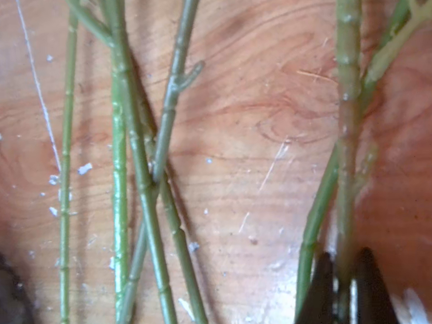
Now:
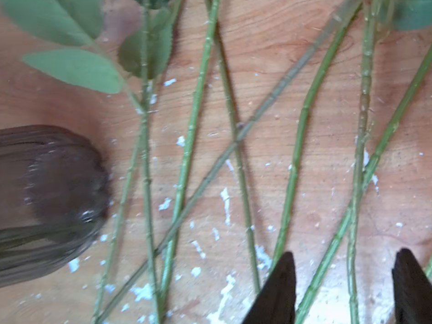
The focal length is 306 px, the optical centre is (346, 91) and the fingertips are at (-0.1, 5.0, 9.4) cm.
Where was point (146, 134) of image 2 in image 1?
[68, 248]
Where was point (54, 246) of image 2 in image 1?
out of view
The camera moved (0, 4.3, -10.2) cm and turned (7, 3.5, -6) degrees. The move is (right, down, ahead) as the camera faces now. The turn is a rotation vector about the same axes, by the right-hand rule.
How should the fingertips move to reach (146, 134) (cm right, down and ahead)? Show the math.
Match in image 1: (68, 248)
Lens distortion: small
Corrected for the turn = (68, 248) rotated by (-7, -3.5, 6) degrees = (-10, 275)
Disparity in x = -10 - 146 = -156 px
Pixels from centre = -10 - 346 = -356 px
Depth = (focal length · move right - pixels from centre · move ahead) / disparity = (306 · 0 - (-356) · (-10.2)) / (-156) = (0 - 3631.2) / (-156) = -3631.2 / (-156) = 23.3 cm
Right of the camera ≈ -15.3 cm
Down from the camera ≈ 3.1 cm
Offset = (right, down, depth) - fingertips = (-15.3, 3.1, 23.3) - (-0.1, 5.0, 9.4) = (-15.2, -1.9, 13.9) cm
Between the fingers? no
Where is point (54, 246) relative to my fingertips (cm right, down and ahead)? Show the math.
Match in image 1: out of view, so can't triangulate
Estimated depth ≈ 20.8 cm
Right of the camera ≈ -19.9 cm
Down from the camera ≈ 10.0 cm
Offset = (right, down, depth) - fingertips = (-19.9, 10.0, 20.8) - (-0.1, 5.0, 9.4) = (-19.8, 5.0, 11.4) cm
Between the fingers? no
